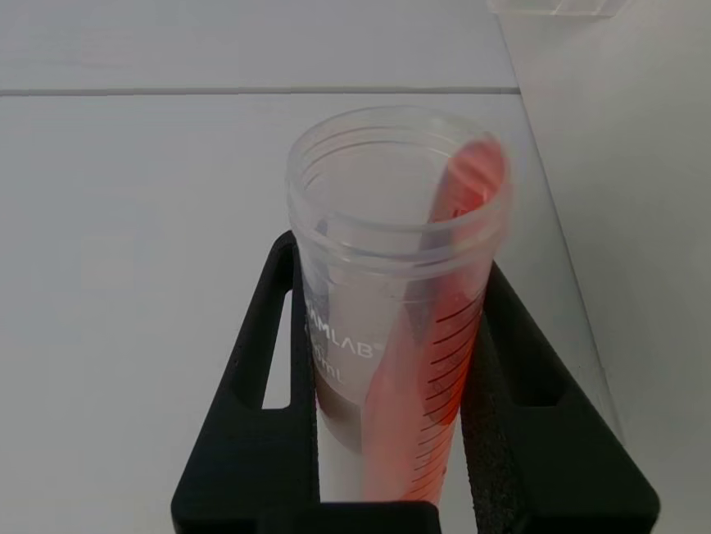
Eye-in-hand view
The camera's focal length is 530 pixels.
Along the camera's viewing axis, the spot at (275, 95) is 367 mm out.
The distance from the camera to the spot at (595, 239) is 361 mm.
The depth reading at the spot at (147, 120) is 341 mm.
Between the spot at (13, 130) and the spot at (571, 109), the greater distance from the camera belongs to the spot at (571, 109).
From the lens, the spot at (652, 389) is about 321 mm away.
